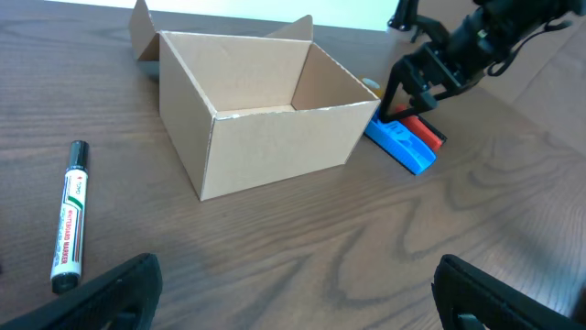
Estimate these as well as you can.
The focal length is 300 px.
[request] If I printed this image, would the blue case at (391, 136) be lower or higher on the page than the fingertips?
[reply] higher
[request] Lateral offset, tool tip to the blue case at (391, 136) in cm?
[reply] right by 13.7 cm
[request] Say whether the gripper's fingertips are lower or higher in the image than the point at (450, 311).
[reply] higher
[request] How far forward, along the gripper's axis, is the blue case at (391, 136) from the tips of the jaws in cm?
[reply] ~33.0 cm
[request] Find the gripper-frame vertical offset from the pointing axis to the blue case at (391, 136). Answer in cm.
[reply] down by 7.7 cm
